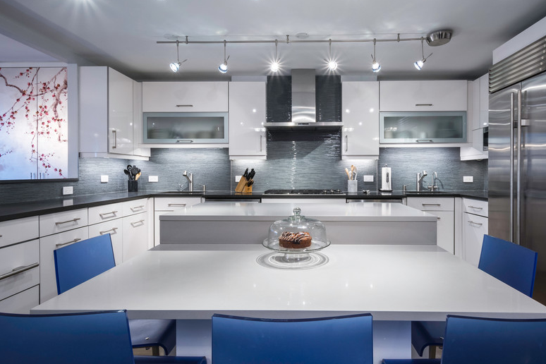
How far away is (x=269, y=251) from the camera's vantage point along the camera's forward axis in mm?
1593

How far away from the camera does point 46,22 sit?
9.00 feet

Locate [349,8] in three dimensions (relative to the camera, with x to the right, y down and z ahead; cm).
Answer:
(57, -128, 229)

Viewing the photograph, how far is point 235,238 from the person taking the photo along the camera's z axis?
1.98 m

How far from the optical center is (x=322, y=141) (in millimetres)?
4209

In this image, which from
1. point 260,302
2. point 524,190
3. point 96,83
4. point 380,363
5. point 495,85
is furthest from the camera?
point 96,83

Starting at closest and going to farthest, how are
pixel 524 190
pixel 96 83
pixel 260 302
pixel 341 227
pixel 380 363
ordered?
1. pixel 260 302
2. pixel 380 363
3. pixel 341 227
4. pixel 524 190
5. pixel 96 83

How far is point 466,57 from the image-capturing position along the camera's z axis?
10.6 ft

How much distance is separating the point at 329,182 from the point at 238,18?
7.74 feet

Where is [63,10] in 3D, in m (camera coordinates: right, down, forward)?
(-1.55, -1.28, 2.48)

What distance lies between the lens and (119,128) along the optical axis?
3704mm

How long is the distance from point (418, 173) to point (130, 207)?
138 inches

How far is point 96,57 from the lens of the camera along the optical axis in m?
3.59

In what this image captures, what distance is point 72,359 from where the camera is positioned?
766 millimetres

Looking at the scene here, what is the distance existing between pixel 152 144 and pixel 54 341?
3618 millimetres

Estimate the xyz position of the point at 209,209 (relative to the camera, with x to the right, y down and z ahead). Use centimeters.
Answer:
(-42, 18, 223)

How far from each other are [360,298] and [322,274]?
25cm

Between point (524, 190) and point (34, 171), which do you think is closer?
point (524, 190)

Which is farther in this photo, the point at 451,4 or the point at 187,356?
the point at 451,4

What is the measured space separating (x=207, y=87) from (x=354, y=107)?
5.97 feet

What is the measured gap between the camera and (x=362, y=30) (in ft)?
8.71

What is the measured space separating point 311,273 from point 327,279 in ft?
0.31

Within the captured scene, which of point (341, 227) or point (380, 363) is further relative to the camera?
point (341, 227)
